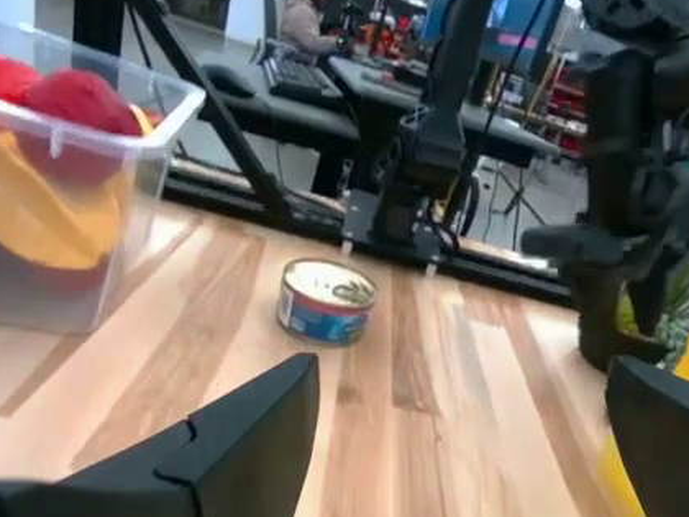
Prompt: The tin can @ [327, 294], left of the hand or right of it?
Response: Left for the tin can @ [327, 294].

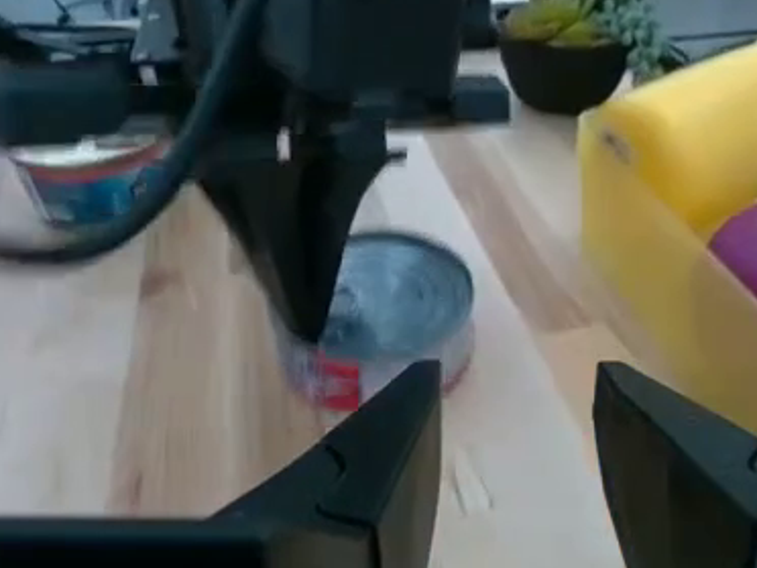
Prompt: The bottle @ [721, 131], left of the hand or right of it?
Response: Right for the bottle @ [721, 131].

